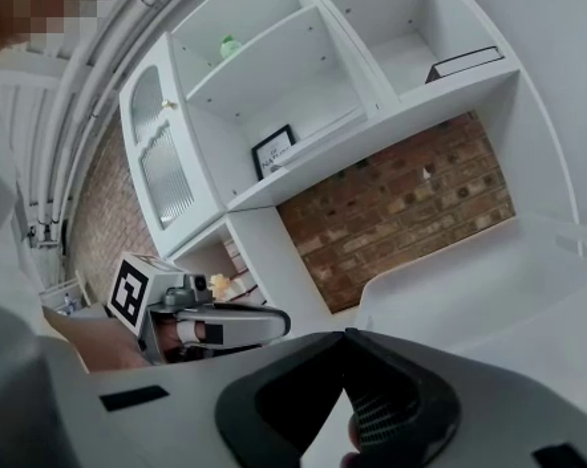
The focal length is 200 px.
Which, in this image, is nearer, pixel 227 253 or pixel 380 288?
pixel 380 288

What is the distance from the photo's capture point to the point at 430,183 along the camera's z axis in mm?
521

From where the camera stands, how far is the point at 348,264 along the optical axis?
68.6 centimetres

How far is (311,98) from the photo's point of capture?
56.3 cm

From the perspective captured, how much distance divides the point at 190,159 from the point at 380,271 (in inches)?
25.60

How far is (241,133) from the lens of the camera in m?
0.660

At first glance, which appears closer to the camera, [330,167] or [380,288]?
[380,288]

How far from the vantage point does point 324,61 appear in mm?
486

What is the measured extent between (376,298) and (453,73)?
1.533ft

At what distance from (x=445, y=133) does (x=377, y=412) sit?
2.337ft

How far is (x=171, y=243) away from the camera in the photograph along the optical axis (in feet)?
1.769

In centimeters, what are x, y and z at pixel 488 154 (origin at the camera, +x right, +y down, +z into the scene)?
(59.8, -26.4, 41.9)

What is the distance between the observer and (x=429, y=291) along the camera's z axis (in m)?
0.358

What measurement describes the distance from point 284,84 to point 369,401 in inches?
28.25

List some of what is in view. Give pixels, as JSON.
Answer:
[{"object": "box", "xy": [518, 277]}]

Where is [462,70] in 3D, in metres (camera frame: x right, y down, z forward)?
(0.284, -0.306, 0.217)

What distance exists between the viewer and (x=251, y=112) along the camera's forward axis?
62.6 cm

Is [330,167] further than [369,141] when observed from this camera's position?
Yes
